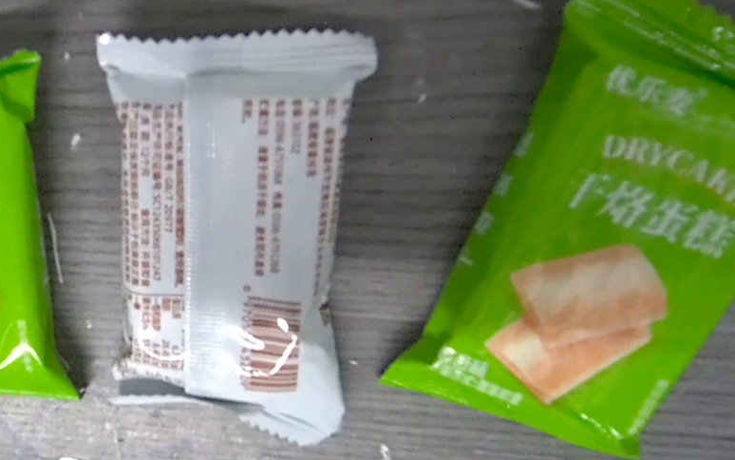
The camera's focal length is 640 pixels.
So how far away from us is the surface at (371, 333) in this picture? Around 15.6 cm.
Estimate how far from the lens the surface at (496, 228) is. Depth: 14.4 cm.
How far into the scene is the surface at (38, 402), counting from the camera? Its depth is about 14.9 cm.
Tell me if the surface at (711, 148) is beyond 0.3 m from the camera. No
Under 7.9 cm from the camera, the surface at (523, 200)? No
